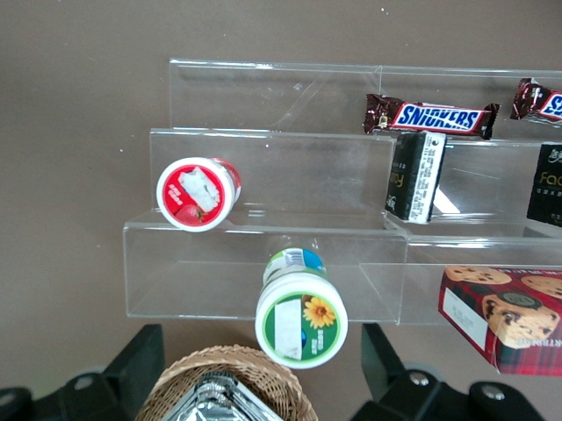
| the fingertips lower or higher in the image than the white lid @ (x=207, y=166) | lower |
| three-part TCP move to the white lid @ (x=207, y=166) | 4.6 centimeters to the left, 7.4 centimeters up, 9.7 centimeters forward |
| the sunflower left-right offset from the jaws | 2.9 centimeters to the right |
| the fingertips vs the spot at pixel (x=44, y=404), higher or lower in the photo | higher |
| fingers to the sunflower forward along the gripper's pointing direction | 4.0 centimeters |
